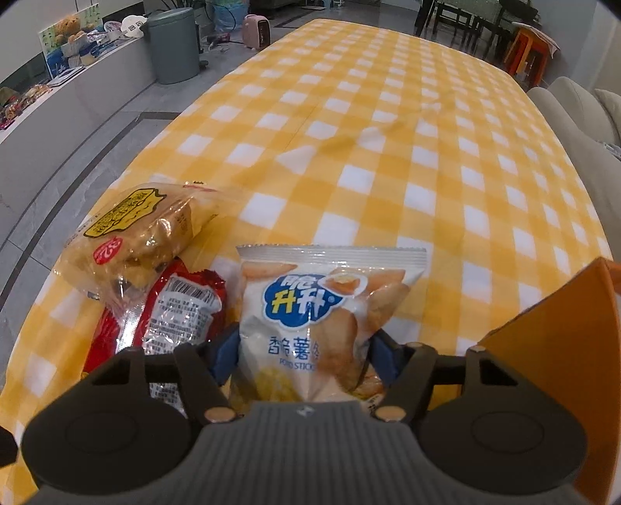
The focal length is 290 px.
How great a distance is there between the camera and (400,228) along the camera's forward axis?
202 millimetres

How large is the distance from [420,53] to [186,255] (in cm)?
61.4

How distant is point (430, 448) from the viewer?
0.046 m

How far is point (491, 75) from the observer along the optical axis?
1.528 feet

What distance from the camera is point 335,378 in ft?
0.336

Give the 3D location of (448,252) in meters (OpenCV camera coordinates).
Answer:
(0.103, -0.006, 0.193)

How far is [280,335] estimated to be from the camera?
104 mm

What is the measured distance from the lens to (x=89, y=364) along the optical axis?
0.401 feet

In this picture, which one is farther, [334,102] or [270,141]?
[334,102]

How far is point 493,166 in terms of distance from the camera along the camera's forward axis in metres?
0.257

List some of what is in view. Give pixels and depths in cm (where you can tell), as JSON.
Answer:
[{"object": "white potato stick bag", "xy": [326, 307], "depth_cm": 10.6}, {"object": "red packet", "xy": [175, 315], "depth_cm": 13.6}, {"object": "yellow label", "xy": [126, 212], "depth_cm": 15.4}, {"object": "orange box", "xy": [563, 369]}]

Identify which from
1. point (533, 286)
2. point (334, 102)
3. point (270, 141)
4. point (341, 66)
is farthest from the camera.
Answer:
point (341, 66)

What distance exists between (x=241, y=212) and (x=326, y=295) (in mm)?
119

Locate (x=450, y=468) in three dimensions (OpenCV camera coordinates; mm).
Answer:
(27, 40, 40)

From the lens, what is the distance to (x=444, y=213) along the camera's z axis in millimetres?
213

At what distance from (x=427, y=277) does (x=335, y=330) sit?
106 millimetres

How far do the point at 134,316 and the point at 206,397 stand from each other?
0.096 meters

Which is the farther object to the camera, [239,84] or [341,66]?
[341,66]
